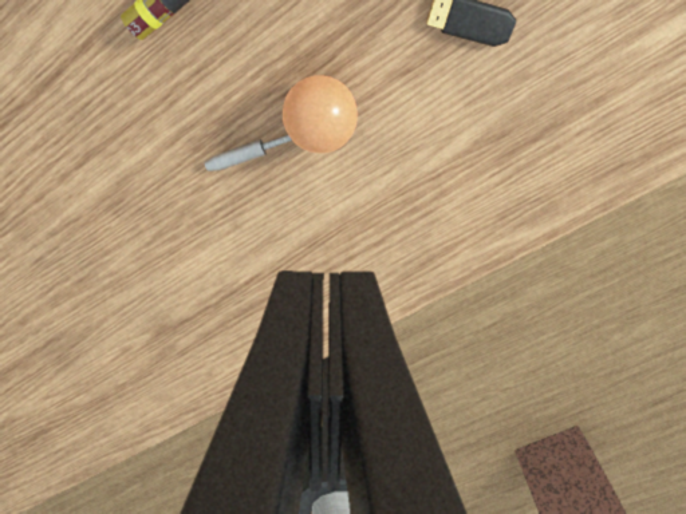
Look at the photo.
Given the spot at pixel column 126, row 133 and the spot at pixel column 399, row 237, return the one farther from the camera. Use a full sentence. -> Seen from the camera, of the spot at pixel column 126, row 133 and the spot at pixel column 399, row 237 the further one is the spot at pixel column 399, row 237.
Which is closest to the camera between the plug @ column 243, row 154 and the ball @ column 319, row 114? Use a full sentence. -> Between the plug @ column 243, row 154 and the ball @ column 319, row 114, the one closer to the camera is the ball.
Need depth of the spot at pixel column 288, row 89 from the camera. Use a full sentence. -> The estimated depth of the spot at pixel column 288, row 89 from the camera is 263 mm.
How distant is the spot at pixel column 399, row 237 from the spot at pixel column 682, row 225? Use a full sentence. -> The segment joining the spot at pixel column 682, row 225 and the spot at pixel column 399, row 237 has a length of 1045 mm.
